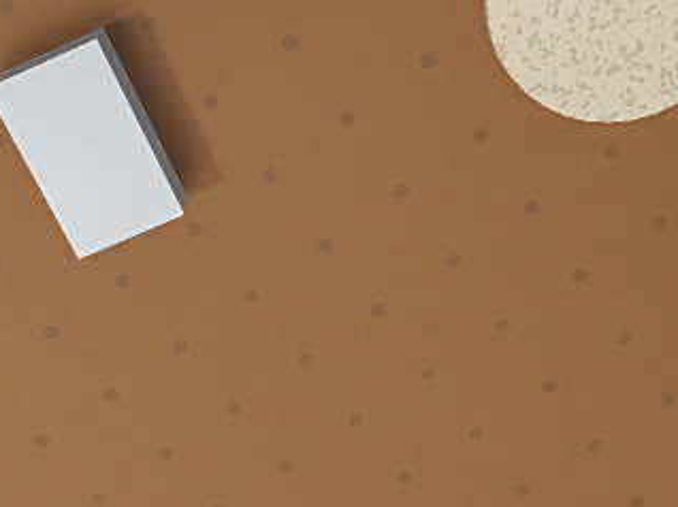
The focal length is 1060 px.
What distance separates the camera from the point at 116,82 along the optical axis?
336 mm

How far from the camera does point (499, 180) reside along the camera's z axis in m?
0.386

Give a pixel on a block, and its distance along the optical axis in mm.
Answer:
[88,143], 344 mm

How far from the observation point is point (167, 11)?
349mm

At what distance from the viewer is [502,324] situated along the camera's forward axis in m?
0.409

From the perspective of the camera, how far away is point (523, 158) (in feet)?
1.258

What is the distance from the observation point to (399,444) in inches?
16.76
